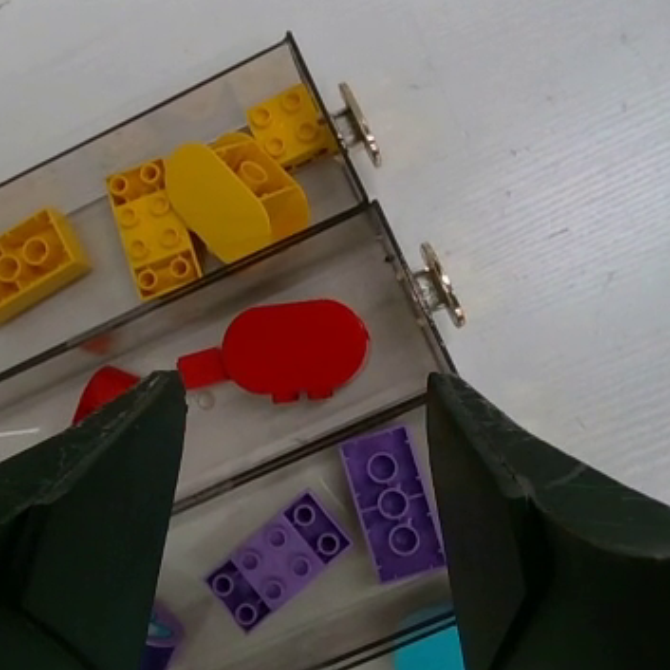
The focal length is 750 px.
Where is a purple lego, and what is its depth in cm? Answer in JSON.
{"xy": [380, 462], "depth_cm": 32.4}
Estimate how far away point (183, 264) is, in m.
0.346
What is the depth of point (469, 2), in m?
0.360
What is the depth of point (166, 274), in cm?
34.9
